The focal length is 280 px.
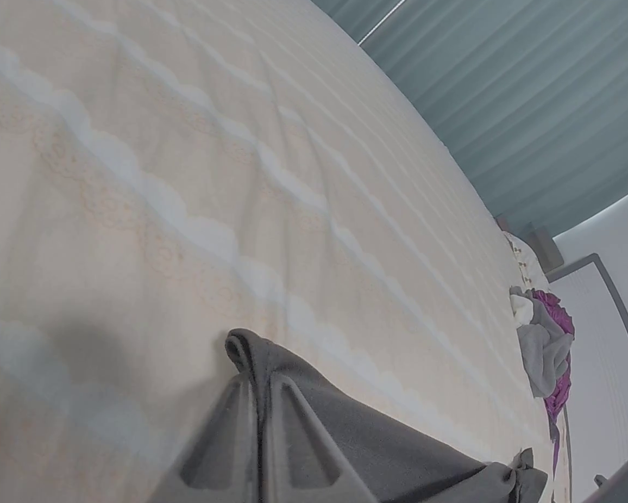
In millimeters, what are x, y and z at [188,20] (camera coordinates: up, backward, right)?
(208, -188, -104)

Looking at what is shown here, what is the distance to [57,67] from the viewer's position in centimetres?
8.4

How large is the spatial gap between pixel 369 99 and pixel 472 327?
0.404 m

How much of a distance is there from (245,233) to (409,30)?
4.750 feet

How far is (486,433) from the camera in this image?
0.260m

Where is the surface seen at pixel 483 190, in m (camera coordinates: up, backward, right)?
(0.330, -1.496, 0.975)

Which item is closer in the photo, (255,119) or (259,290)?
(259,290)

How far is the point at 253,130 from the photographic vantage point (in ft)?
0.569

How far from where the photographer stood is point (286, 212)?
0.527ft

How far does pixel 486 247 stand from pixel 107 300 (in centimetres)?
79.5

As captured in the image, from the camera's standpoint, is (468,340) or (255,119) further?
(468,340)

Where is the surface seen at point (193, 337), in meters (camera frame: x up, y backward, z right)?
(-0.032, -0.093, -0.043)

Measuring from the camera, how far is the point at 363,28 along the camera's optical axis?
1099mm

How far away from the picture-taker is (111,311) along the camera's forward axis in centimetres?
7.5

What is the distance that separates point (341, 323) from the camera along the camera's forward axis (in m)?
0.156

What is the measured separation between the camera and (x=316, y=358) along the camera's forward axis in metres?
0.132

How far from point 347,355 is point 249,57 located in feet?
0.865

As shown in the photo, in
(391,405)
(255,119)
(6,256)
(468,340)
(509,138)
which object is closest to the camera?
(6,256)

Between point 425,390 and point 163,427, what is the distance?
184 mm

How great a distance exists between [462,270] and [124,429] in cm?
42.8

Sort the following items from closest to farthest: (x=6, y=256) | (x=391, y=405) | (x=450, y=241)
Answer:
(x=6, y=256) < (x=391, y=405) < (x=450, y=241)

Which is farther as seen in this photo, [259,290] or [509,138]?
[509,138]

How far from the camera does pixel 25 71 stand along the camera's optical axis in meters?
0.071
